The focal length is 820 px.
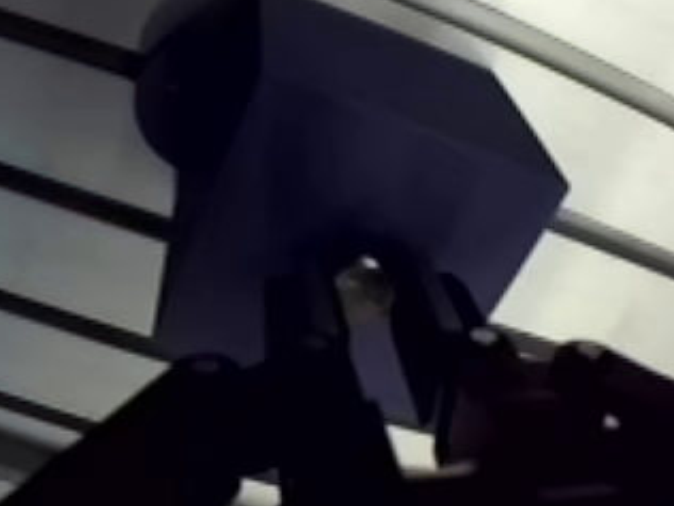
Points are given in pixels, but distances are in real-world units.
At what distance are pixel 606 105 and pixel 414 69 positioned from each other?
0.260 feet

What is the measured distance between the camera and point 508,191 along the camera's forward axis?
0.179 m

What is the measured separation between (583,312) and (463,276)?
11.9 cm

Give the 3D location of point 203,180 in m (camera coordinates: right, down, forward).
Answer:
(-0.030, -0.016, 0.182)

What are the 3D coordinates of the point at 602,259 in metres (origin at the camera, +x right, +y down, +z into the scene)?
(0.094, 0.003, 0.279)

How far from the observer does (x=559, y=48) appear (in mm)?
239

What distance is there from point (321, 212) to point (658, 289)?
0.552 feet

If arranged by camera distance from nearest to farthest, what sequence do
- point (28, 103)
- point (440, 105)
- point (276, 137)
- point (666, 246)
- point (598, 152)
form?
point (276, 137), point (440, 105), point (28, 103), point (598, 152), point (666, 246)

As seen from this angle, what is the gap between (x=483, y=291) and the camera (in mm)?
192

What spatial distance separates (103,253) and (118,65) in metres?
0.065

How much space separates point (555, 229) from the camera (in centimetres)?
27.6

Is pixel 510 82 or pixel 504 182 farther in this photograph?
pixel 510 82

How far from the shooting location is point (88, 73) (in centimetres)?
22.7

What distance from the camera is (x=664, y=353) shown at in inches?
12.07

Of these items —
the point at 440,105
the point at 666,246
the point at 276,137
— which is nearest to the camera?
the point at 276,137

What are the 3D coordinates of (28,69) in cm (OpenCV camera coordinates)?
(-9.0, -5.4, 22.5)

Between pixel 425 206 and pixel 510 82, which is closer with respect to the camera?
pixel 425 206

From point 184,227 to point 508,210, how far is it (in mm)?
75

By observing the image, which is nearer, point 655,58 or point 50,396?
point 655,58

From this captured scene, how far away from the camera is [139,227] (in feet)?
0.853

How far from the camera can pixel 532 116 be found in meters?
0.246

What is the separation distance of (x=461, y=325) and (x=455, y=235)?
0.126 feet

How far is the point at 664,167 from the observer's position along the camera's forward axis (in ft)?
0.853
